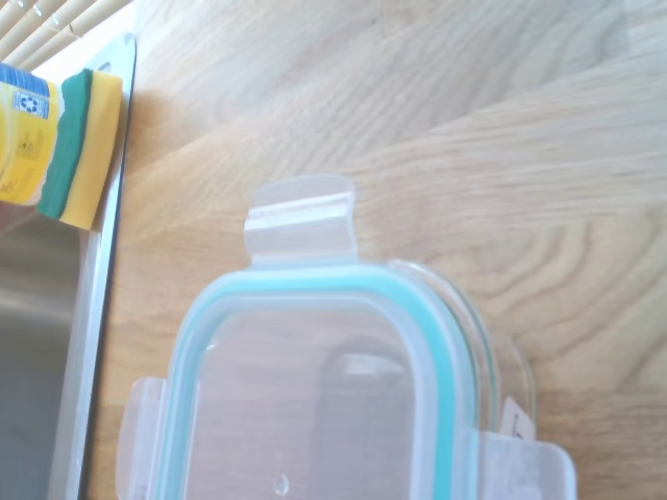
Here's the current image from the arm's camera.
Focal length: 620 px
- 3D dist the spot at (470, 261) to the yellow-and-green sponge near (82, 141) (meters): 0.299
- point-to-point distance the spot at (369, 80)–the spot at (398, 325) (meters): 0.151
- viewer distance to the spot at (91, 331) (meters): 0.405
- the yellow-and-green sponge near (82, 141) z-depth (meters): 0.414
- which nearer the spot at (402, 128) vs the spot at (470, 261): spot at (470, 261)
- depth reading for the spot at (166, 281) (meters): 0.366
- farther object (the spot at (450, 256) | the spot at (398, 325)): spot at (450, 256)
- the spot at (369, 80) range from camera (meters): 0.278
